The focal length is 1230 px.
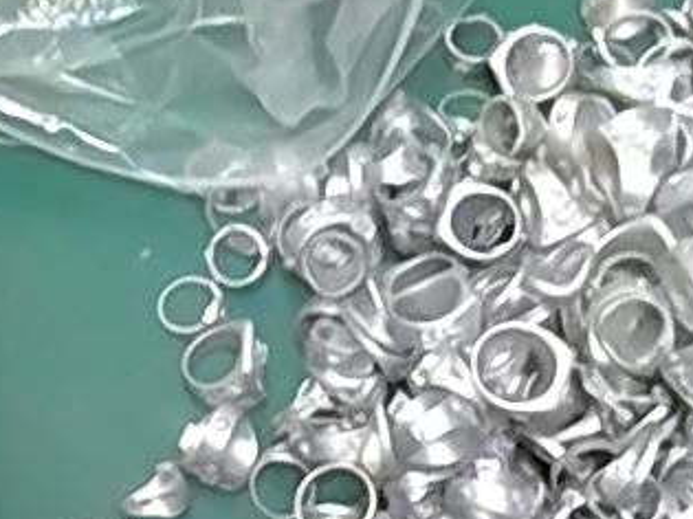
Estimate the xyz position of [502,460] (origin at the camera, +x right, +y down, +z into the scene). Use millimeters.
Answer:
(45, 59, 367)

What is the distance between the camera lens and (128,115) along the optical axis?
431 millimetres

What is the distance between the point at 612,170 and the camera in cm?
37.0

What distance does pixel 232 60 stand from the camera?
0.377m

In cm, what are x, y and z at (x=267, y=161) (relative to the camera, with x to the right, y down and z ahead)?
(-2.6, -3.2, 39.9)

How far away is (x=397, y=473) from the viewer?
0.347m

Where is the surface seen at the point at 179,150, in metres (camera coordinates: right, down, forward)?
(-0.056, -0.036, 0.407)

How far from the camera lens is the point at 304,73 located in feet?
1.192

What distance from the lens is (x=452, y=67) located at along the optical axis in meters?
0.442

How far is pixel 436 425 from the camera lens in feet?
1.098

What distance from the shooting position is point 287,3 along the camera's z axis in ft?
1.166

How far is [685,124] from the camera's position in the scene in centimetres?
39.3
